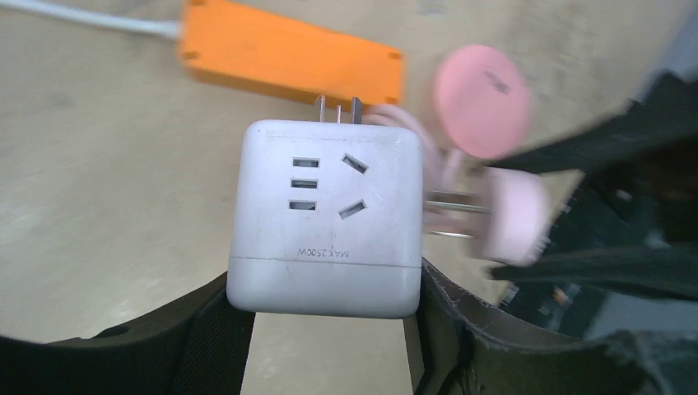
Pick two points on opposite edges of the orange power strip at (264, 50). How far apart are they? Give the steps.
True size ≈ 15.8 cm
Edge pixels: (182, 34), (402, 79)
Size in pixels = √((402 - 182)² + (79 - 34)²) = 225 px
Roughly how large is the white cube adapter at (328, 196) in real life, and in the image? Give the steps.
True size ≈ 5.6 cm
Edge pixels: (322, 315), (332, 123)
Size in pixels = √((332 - 322)² + (315 - 123)²) = 192 px
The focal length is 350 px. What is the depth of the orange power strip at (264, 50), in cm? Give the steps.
Depth = focal length · true size / size in pixels = 350 · 15.8 / 225 = 24.6 cm
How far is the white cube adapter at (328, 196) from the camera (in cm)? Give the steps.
Depth = focal length · true size / size in pixels = 350 · 5.6 / 192 = 10.2 cm
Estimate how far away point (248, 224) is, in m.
0.100
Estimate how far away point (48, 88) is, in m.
0.223
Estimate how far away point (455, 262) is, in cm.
32.9
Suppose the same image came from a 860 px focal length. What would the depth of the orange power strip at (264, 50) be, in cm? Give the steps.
Depth = focal length · true size / size in pixels = 860 · 15.8 / 225 = 60.4 cm
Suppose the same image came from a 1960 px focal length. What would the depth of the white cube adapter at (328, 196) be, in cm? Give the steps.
Depth = focal length · true size / size in pixels = 1960 · 5.6 / 192 = 57.2 cm
